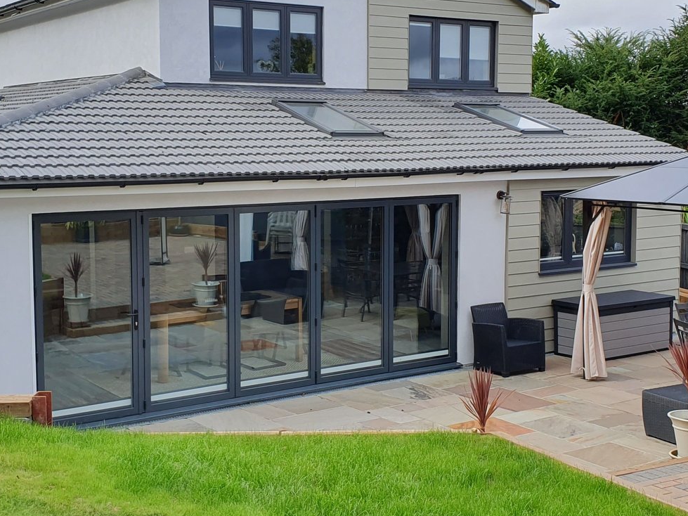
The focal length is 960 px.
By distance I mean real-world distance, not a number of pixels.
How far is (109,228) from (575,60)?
1054 inches

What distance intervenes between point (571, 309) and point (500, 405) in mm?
3099

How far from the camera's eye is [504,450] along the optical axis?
846 cm

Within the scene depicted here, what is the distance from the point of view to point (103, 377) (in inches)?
422

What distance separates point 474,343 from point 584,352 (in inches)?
60.4

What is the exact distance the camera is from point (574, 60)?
34.0m

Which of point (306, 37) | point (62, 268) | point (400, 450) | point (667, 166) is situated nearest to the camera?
point (400, 450)

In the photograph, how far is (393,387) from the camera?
1259 cm

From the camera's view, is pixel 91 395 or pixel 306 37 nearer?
pixel 91 395

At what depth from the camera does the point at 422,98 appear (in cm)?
1589

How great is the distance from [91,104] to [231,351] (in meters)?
3.64

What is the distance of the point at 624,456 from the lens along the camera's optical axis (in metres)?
9.41

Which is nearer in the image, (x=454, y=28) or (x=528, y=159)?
(x=528, y=159)

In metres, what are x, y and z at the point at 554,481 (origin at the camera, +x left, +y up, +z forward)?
(-1.64, -1.74, 7.53)

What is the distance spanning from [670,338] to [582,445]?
4.81m

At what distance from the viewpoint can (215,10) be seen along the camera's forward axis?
1411 cm

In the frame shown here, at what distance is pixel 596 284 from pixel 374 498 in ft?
29.8

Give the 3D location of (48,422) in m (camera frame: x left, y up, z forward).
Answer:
(2.60, -1.45, 8.61)

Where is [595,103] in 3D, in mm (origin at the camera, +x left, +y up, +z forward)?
(-8535, 5233, 32202)

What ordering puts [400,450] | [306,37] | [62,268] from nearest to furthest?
[400,450]
[62,268]
[306,37]

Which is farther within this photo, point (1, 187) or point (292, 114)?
point (292, 114)

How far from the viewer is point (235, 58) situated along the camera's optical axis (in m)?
14.4

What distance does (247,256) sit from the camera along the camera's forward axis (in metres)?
11.5
